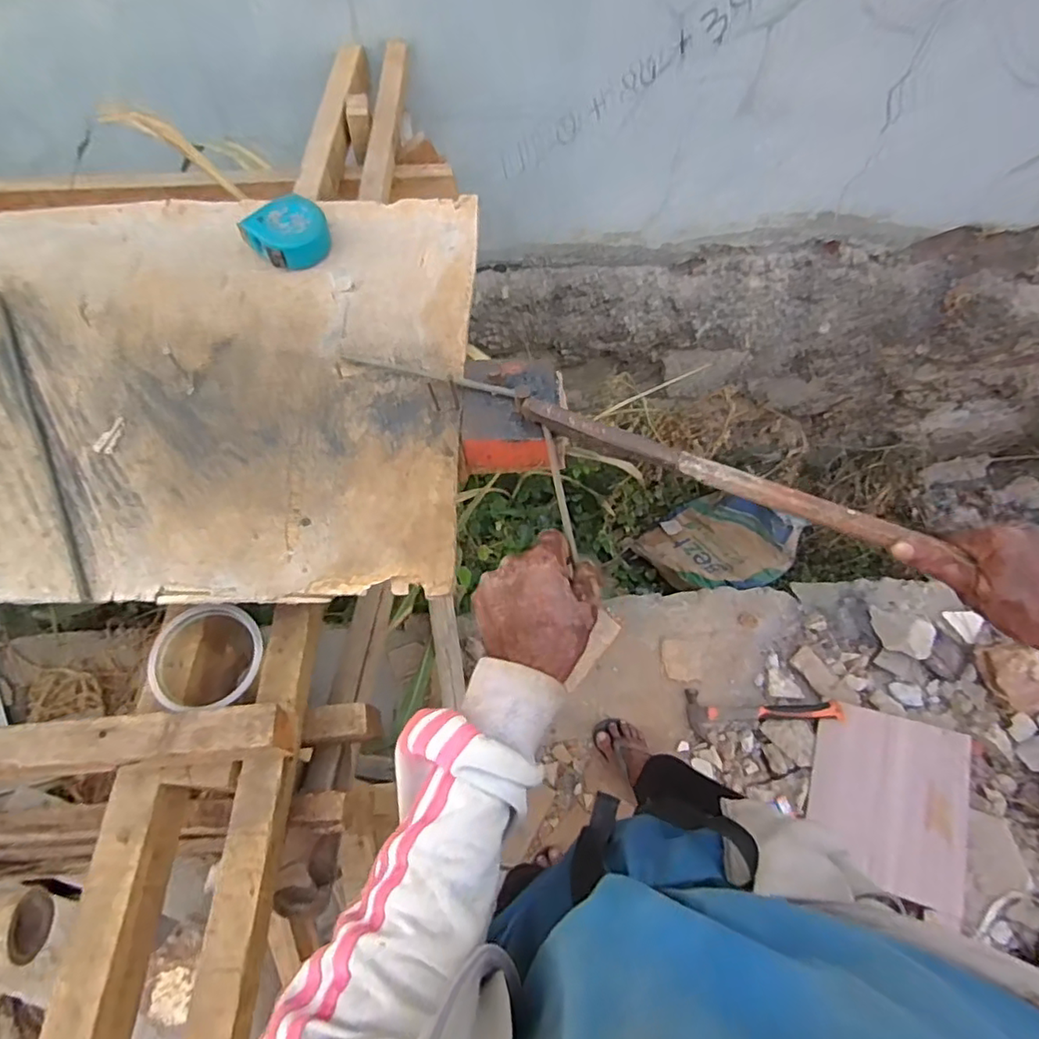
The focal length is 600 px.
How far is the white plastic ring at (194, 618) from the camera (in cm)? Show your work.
Opposite edges: (147, 658), (262, 658)
True size parallel to the image plane ~ 9.7 cm
Size in pixels = 262 - 147 = 115 px
Distance = focal length * true size / size in pixels = 600 * 9.7 / 115 = 50.6 cm
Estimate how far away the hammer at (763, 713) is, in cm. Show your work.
Opposite edges: (685, 704), (842, 717)
True size parallel to the image plane ~ 36.5 cm
Size in pixels = sqrt((842 - 685)**2 + (717 - 704)**2) = 158 px
Distance = focal length * true size / size in pixels = 600 * 36.5 / 158 = 138.6 cm
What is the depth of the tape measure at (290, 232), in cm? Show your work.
Opposite edges: (257, 254), (324, 213)
True size parallel to the image plane ~ 8.9 cm
Size in pixels = sqrt((324 - 257)**2 + (254 - 213)**2) = 79 px
Distance = focal length * true size / size in pixels = 600 * 8.9 / 79 = 67.6 cm
